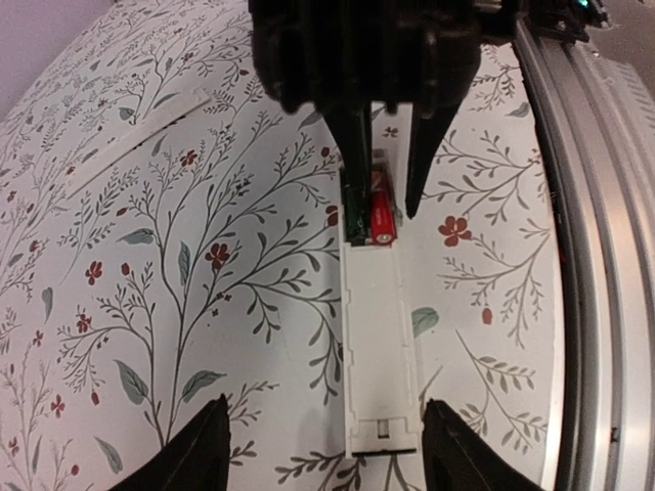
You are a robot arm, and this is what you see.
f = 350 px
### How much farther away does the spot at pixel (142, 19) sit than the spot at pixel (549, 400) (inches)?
11.2

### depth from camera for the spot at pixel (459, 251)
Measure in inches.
6.8

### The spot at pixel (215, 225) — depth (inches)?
7.9

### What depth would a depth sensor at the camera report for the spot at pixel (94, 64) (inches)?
14.5

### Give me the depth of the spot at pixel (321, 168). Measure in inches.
8.3

